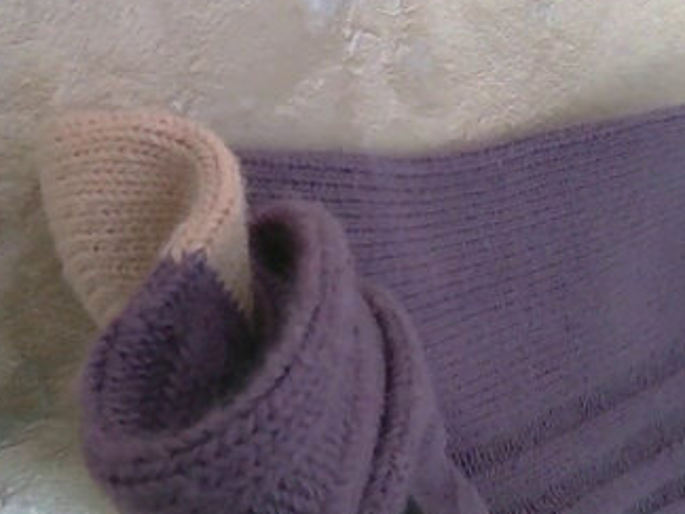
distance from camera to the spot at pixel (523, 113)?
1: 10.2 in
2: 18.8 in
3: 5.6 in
3
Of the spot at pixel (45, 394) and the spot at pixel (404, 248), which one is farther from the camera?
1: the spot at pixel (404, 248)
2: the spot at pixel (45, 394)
1
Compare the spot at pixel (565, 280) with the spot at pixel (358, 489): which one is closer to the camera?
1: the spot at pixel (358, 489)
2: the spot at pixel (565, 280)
1
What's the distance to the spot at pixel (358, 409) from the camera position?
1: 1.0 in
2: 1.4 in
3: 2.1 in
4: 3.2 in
4
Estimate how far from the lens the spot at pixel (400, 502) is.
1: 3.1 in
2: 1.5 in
1
